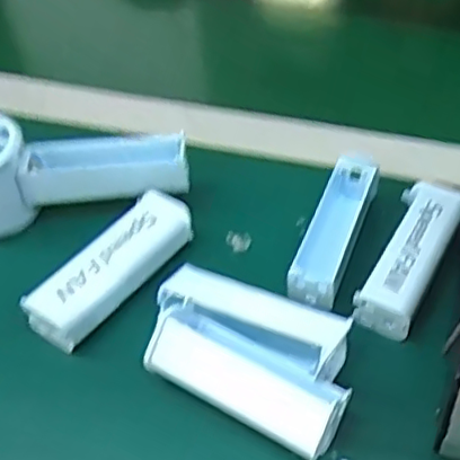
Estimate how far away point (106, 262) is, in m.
0.384
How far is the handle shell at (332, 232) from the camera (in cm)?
42.1
